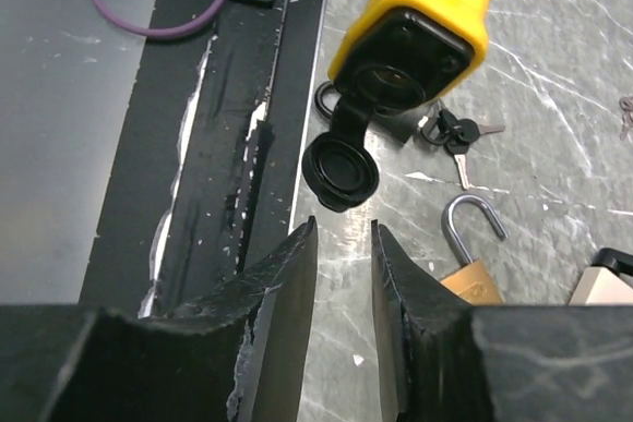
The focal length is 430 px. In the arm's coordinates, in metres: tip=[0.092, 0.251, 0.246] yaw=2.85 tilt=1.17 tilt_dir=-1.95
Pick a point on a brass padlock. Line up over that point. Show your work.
Brass padlock: pixel (474, 284)
Where the gripper would land: (297, 278)
Error right in the picture ≈ 0.160 m
Error up in the picture ≈ -0.003 m
Picture right, in the arm's axes = (cos(yaw), sin(yaw)) = (cos(2.85), sin(2.85)) = (-0.958, 0.287)
Picture up, in the arm's axes = (-sin(yaw), cos(yaw)) = (-0.287, -0.958)
Move = error right · picture right + error up · picture up = 0.160 · (-0.958, 0.287) + (-0.003) · (-0.287, -0.958) = (-0.152, 0.049) m
New position = tip + move = (0.092, 0.251) + (-0.152, 0.049) = (-0.060, 0.300) m
Distance to move = √((-0.152)² + 0.049²) = 0.160 m
Lined up before moving (within 0.02 m)? 0.160 ≥ 0.02, so no
